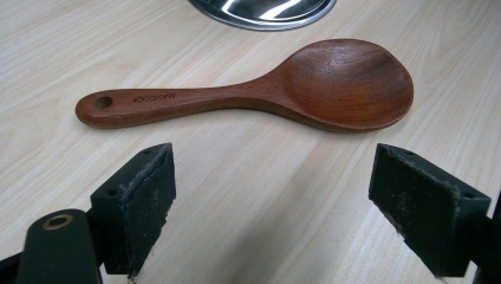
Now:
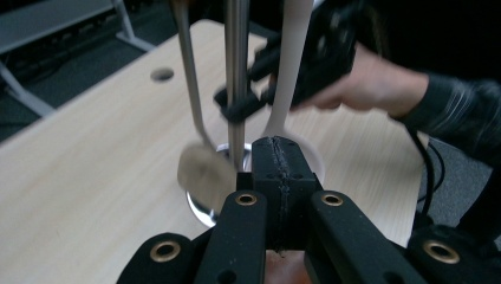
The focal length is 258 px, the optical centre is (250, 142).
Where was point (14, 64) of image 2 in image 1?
out of view
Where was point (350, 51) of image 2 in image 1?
out of view
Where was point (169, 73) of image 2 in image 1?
out of view
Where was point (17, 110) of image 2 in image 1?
out of view
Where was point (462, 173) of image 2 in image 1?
out of view
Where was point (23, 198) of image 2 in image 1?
out of view
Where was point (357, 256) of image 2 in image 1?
on the gripper
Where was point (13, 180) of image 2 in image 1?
out of view
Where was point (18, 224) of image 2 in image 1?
out of view
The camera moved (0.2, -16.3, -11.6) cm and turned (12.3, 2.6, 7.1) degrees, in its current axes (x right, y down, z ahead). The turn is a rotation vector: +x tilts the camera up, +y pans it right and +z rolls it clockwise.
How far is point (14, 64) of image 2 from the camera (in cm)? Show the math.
In image 1: out of view, so can't triangulate
Depth ≈ 162.1 cm
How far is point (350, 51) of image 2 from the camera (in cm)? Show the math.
In image 1: out of view, so can't triangulate
Depth ≈ 21.9 cm
